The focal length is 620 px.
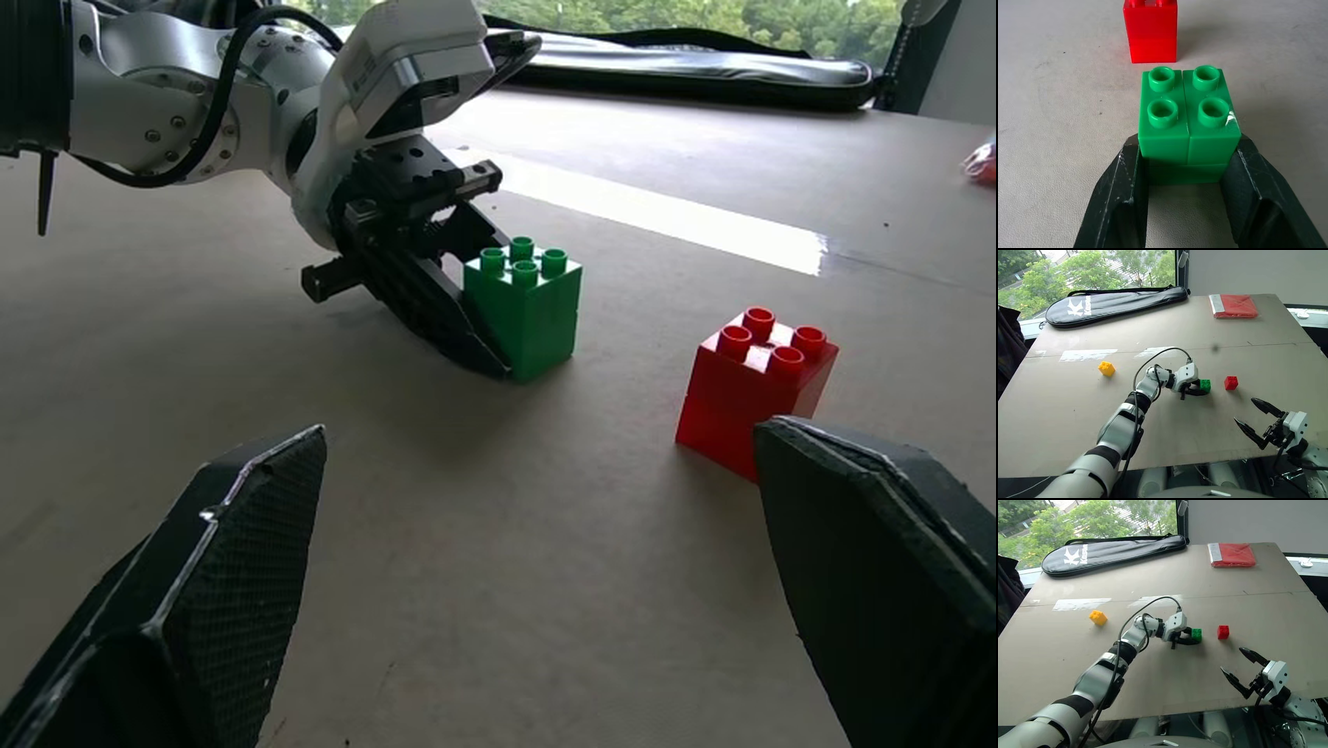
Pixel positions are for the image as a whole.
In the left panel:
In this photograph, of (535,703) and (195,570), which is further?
(535,703)

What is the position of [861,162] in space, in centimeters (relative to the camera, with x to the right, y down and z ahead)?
(27.9, -15.8, 45.3)

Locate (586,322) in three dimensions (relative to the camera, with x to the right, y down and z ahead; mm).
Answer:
(42, -22, 265)

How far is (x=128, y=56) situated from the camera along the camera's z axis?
9.64 inches

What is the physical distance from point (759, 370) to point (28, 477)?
220 mm

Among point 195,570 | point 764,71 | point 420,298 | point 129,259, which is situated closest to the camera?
point 195,570

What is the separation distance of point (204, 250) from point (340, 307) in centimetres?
9.8

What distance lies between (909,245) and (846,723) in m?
0.35

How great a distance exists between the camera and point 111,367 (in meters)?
0.23

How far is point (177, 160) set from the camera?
10.90 inches

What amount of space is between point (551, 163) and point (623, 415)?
0.28 metres

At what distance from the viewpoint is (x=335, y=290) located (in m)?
0.26

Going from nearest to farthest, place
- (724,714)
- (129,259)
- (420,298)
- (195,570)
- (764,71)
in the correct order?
(195,570) → (724,714) → (420,298) → (129,259) → (764,71)

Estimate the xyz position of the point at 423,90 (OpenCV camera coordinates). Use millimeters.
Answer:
(-22, -99, 214)

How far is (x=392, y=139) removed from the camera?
9.82 inches

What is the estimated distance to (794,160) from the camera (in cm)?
45.1

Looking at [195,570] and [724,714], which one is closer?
[195,570]

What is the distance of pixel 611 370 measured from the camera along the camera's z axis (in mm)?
237

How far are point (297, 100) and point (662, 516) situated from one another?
0.23 metres

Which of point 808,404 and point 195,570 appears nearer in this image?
point 195,570

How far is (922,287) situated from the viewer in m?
0.30

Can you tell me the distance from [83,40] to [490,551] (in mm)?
247

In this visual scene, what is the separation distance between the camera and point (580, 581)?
0.16 meters
